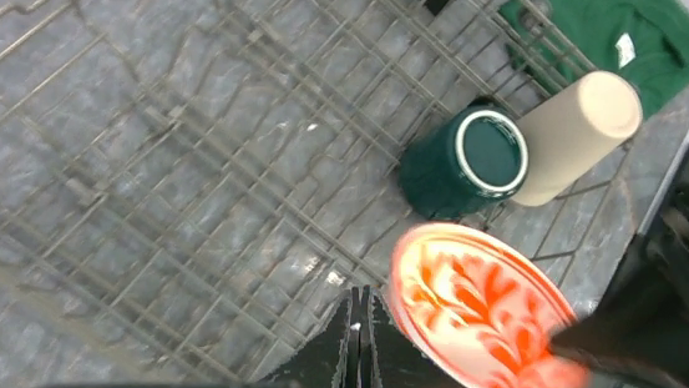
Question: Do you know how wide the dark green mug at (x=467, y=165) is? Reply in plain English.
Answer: I'd put it at 75 millimetres.

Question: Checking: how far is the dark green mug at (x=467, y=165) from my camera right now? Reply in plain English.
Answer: 389 millimetres, roughly.

